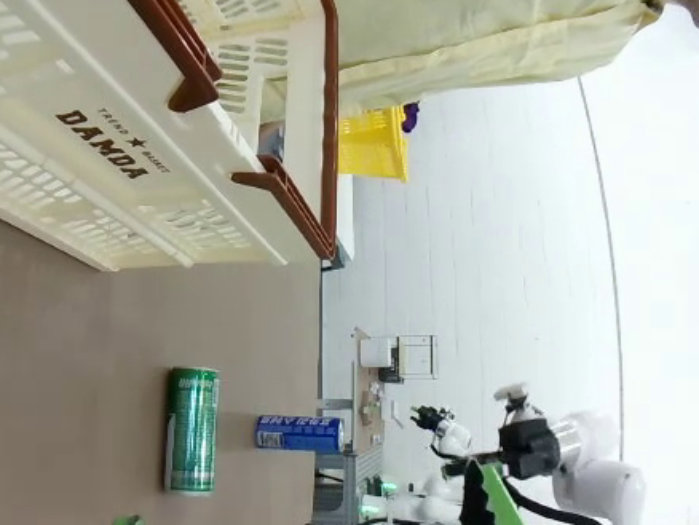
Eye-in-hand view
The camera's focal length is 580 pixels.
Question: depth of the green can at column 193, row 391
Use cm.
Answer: 58.3 centimetres

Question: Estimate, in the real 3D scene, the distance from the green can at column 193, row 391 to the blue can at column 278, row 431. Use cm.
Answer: 29.5 centimetres

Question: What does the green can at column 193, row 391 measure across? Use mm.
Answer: 48 millimetres

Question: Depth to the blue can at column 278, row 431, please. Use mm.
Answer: 850 millimetres

